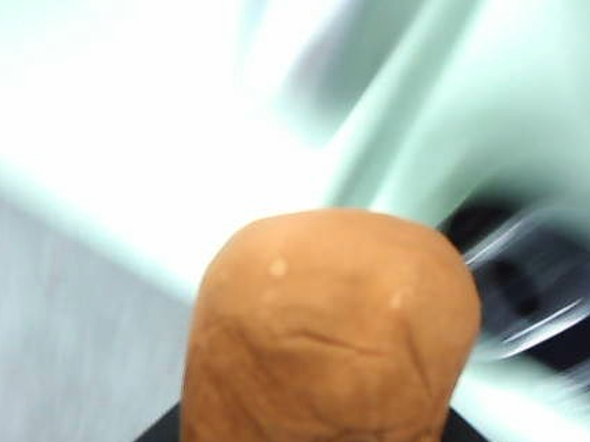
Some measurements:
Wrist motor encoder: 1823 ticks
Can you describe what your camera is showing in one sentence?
A wrinkled orange-brown lump fills the bottom middle of the view, in front of a badly blurred background of white, pale green, grey and black shapes.

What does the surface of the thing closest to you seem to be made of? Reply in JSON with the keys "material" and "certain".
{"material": "soft, wrinkled, rubber-like material", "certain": false}

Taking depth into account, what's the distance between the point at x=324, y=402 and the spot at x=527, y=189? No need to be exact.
roughly 11 centimetres

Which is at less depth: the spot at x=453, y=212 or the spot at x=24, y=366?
The closer one is the spot at x=453, y=212.

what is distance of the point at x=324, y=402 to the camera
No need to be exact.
9 centimetres.

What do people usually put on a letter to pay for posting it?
A postage stamp

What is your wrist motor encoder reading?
1823 ticks

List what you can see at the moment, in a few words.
orange-brown lump, blurred pale green and white shapes, dark shiny shape, grey surface

